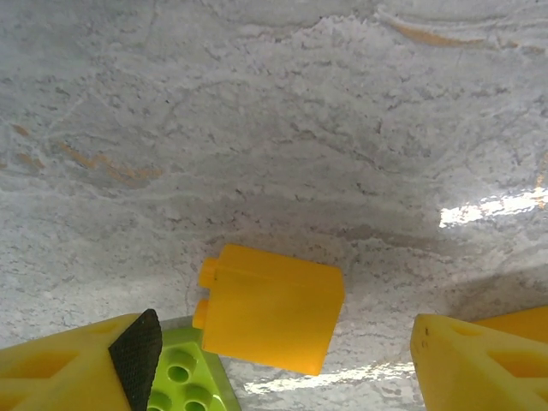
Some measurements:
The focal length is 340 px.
Q: If this photo were rotated 180 degrees, which would then sit nearer the top edge, the lime green studded brick located at (184,381) or the orange plastic brick located at (272,308)?
A. the lime green studded brick
B. the orange plastic brick
A: A. the lime green studded brick
Q: Zoomed in at the bottom of this image and scrolling up, which of the orange plastic brick located at (272,308) or the lime green studded brick located at (184,381) comes into view first?
A. the lime green studded brick
B. the orange plastic brick
A: A. the lime green studded brick
Q: If the camera panned left, would the lime green studded brick located at (184,381)'s distance from the centre of the view grow?
A. no
B. yes
A: A. no
Q: Should a rope on the lime green studded brick located at (184,381) be pulled rightwards to centre it in the frame?
A. yes
B. no
A: A. yes
